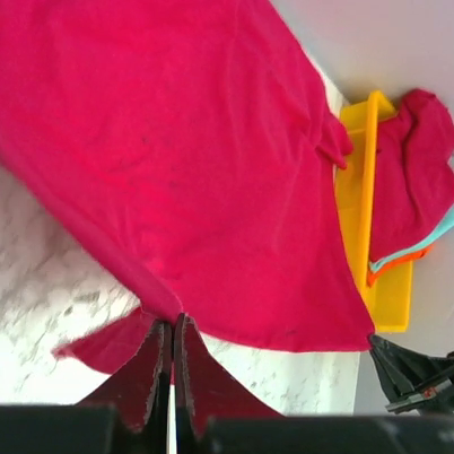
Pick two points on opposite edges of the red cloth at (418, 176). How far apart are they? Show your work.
Actual span ≈ 24.6 cm
Opposite edges: (414, 244), (424, 90)
Apparent span = √((424 − 414)² + (244 − 90)²) = 154 px
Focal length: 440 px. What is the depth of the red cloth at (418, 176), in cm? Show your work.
Depth = focal length × actual span ÷ apparent span = 440 × 24.6 ÷ 154 = 70.3 cm
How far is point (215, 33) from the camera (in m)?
0.455
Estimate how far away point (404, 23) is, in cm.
56.0
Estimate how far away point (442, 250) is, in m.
0.830
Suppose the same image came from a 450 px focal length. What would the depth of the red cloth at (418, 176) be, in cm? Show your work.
Depth = focal length × actual span ÷ apparent span = 450 × 24.6 ÷ 154 = 71.9 cm
